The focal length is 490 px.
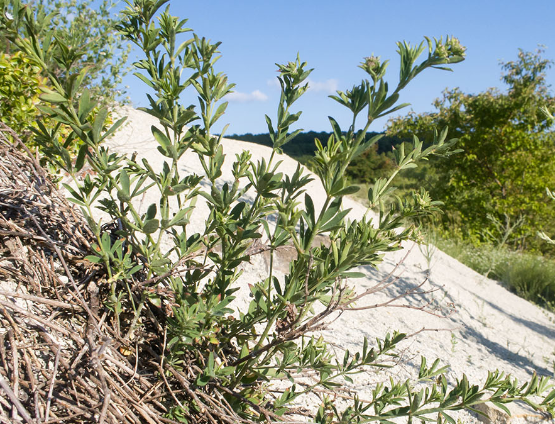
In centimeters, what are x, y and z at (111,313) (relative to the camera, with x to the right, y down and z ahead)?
(-54, 33, 160)

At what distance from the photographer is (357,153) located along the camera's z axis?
122cm

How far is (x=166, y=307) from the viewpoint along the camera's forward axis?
63.2 inches

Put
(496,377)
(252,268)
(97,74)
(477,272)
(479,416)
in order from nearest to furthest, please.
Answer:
1. (496,377)
2. (479,416)
3. (252,268)
4. (97,74)
5. (477,272)

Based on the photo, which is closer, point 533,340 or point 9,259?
point 9,259

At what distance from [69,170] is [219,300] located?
0.56 m

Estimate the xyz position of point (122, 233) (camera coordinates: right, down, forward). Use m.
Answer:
(-0.46, 0.06, 1.48)

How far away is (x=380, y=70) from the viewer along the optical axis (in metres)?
1.24

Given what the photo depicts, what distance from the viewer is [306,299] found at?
50.3 inches

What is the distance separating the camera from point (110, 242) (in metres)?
1.51

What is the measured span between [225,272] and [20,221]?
2.54ft

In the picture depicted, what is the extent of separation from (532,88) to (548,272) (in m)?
6.02

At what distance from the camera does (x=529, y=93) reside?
11.0 metres

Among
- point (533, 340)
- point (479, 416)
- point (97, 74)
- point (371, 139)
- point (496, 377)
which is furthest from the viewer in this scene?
point (97, 74)

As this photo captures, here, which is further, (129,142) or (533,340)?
(129,142)

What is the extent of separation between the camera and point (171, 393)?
1442mm

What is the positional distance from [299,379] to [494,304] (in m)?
3.63

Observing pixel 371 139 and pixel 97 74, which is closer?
pixel 371 139

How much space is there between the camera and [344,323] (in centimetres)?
307

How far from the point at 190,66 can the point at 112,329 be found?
0.84 m

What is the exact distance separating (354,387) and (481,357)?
148 centimetres

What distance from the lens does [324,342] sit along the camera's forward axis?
1.71m

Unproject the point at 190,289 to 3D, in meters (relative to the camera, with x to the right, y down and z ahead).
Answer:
(-0.26, 0.24, 1.50)
